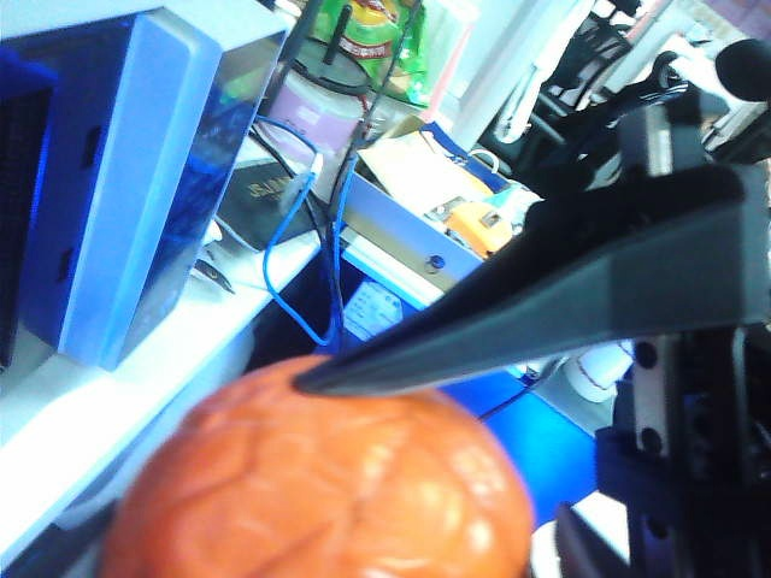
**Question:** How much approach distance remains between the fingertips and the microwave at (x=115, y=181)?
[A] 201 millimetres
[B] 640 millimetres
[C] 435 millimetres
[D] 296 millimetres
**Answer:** A

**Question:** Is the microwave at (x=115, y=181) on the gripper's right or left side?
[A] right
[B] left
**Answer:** B

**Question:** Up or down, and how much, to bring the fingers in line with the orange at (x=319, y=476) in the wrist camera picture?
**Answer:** 19 millimetres up.

